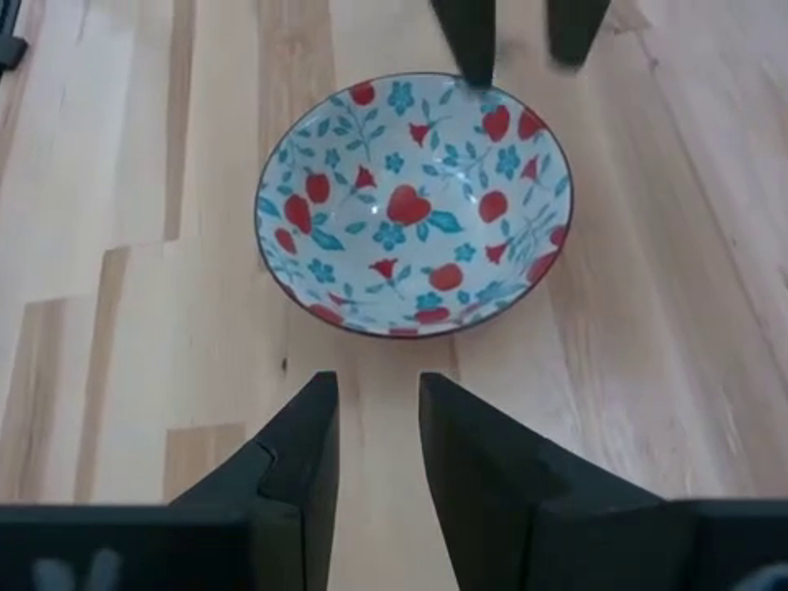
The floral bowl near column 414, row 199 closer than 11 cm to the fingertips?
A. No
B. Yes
A.
